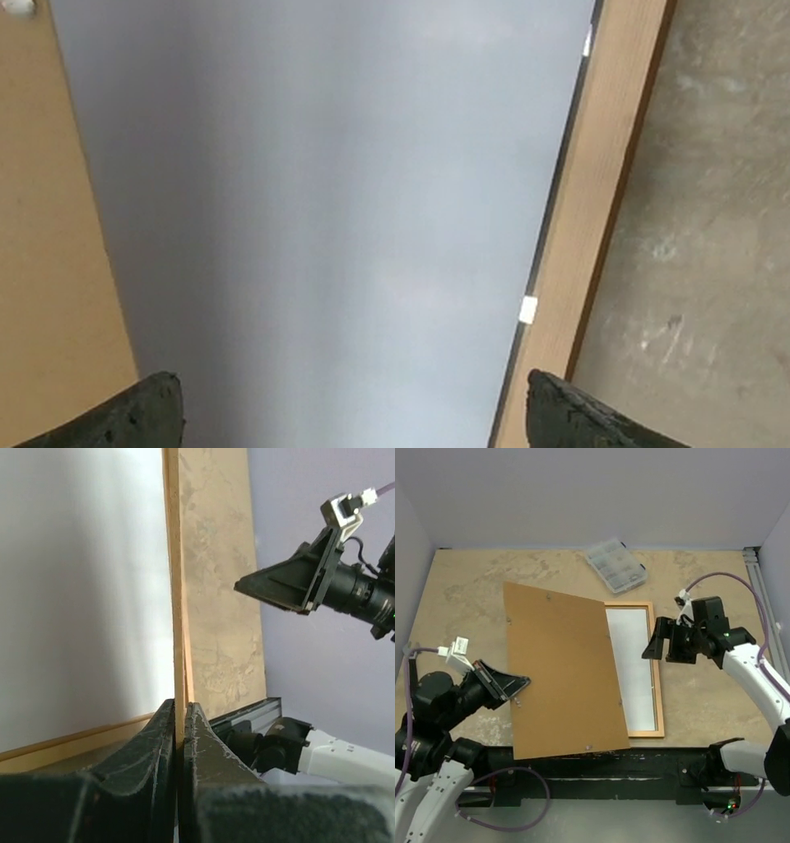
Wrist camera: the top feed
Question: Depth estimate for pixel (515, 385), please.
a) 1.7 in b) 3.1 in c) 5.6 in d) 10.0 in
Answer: d

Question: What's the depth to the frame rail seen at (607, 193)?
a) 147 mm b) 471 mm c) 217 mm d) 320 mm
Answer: c

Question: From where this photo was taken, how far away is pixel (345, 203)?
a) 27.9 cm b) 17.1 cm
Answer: a

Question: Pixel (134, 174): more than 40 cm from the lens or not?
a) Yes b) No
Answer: b

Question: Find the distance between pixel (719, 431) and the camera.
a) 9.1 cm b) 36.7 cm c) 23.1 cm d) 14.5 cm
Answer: c

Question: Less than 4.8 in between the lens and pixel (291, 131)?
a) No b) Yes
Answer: a

